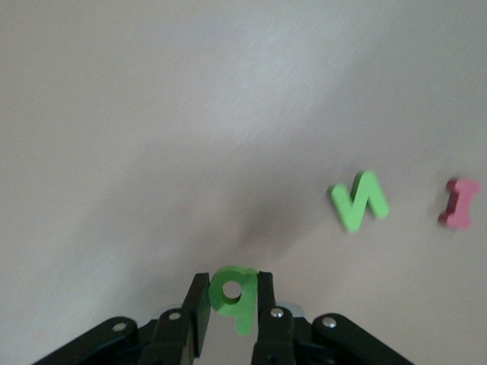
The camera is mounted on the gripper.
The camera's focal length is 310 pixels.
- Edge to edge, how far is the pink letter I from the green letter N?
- 36 mm
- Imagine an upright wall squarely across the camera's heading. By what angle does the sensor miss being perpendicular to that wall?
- 7°
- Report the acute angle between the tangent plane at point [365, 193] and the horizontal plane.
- 6°
